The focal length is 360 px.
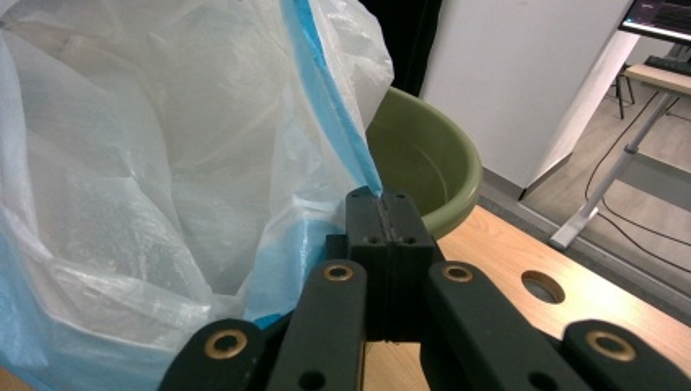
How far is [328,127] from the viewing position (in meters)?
0.127

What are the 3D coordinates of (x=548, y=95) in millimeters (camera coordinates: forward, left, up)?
(1530, -885, 433)

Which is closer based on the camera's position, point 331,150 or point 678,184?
point 331,150

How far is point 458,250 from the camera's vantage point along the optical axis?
1.450ft

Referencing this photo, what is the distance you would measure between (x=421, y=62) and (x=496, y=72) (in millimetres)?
342

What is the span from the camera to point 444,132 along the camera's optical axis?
9.55 inches

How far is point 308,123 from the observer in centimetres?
13.0

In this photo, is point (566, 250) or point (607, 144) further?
point (607, 144)

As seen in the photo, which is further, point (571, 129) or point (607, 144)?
point (607, 144)

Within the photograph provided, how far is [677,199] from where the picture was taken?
56.58 inches

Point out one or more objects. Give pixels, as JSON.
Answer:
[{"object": "bag", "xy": [147, 188]}]

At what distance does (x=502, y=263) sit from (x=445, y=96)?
1.527m

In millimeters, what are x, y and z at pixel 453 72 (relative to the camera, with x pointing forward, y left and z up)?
(1729, -534, 600)

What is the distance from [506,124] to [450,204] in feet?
5.635

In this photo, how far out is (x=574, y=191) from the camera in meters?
1.907

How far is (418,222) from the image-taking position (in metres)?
0.090

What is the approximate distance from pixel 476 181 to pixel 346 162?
0.087 meters

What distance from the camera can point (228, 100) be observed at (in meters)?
0.151
